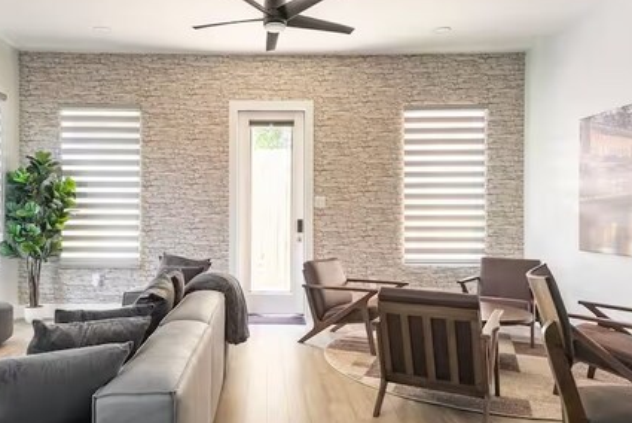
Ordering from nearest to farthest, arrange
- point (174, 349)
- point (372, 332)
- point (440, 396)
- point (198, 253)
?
1. point (174, 349)
2. point (440, 396)
3. point (372, 332)
4. point (198, 253)

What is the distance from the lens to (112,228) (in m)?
5.83

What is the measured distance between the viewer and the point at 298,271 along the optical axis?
6070 mm

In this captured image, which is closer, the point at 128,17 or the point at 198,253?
the point at 128,17

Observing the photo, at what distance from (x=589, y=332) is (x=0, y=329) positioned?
4.64 meters

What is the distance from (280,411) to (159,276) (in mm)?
1110

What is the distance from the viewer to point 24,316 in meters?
5.61

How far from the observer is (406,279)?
19.8 ft

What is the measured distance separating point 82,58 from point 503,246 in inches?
205

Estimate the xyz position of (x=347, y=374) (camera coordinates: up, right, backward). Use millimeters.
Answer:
(-1236, 231, -3988)

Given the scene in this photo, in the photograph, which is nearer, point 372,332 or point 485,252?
point 372,332

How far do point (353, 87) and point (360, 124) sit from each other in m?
0.43

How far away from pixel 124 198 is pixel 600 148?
15.7ft

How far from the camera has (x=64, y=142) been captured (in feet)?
19.0

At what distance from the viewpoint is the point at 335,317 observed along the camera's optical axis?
4.52 metres

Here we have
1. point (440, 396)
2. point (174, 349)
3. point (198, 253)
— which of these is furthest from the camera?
point (198, 253)

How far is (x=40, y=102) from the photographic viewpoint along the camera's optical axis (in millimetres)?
5765

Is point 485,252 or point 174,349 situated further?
point 485,252

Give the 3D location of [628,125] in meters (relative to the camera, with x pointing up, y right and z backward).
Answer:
(0.68, 2.49, -4.45)

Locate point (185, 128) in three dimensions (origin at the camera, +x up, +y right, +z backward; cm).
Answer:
(93, -149, -591)

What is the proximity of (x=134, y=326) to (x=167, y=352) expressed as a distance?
30 centimetres

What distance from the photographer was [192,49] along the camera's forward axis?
5.79 m

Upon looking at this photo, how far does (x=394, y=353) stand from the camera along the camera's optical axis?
3.25 m
